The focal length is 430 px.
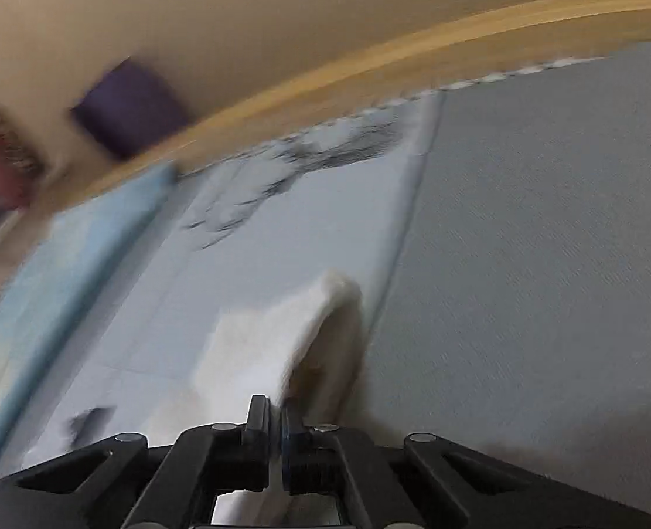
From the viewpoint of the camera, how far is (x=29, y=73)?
3.004 ft

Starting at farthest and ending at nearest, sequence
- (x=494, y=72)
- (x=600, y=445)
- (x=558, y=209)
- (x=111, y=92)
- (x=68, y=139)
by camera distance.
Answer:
(x=68, y=139)
(x=111, y=92)
(x=494, y=72)
(x=558, y=209)
(x=600, y=445)

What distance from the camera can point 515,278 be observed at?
0.17 metres

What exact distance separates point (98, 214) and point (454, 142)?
52.3cm

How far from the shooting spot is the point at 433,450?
8.4 cm

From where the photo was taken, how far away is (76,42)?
36.88 inches

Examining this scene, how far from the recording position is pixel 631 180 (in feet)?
0.56

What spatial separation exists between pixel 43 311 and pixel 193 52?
67.9cm

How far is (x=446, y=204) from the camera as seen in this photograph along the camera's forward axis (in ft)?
0.77

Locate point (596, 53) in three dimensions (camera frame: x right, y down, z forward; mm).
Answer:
(207, -161, 255)

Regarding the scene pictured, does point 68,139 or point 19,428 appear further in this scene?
point 68,139

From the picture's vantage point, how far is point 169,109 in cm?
97.7

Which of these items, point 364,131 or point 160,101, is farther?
point 160,101

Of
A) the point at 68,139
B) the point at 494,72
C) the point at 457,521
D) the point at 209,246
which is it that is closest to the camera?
the point at 457,521

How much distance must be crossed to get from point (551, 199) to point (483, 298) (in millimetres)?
66

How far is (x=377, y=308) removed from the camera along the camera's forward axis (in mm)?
208

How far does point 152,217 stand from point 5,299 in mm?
318

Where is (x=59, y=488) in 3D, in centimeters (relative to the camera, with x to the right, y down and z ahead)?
(-4.9, 4.2, 6.4)

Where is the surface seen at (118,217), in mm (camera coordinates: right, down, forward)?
(-273, -67, 540)

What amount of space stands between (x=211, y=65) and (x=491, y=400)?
961 millimetres

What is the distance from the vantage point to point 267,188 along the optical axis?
1.241 feet

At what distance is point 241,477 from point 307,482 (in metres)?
0.01

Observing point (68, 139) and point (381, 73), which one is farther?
point (68, 139)
